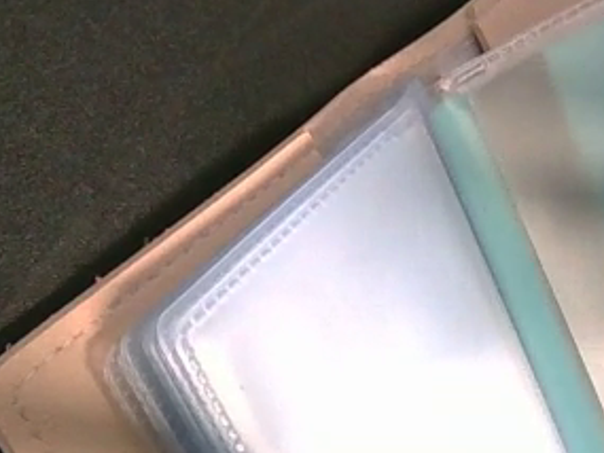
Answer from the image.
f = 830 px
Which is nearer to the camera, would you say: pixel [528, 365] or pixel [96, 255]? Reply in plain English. It's pixel [96, 255].
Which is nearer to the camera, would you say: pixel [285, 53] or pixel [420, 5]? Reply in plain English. It's pixel [285, 53].
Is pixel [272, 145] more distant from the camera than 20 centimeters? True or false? false
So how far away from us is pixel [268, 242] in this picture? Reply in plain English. I'd estimate 11 centimeters.
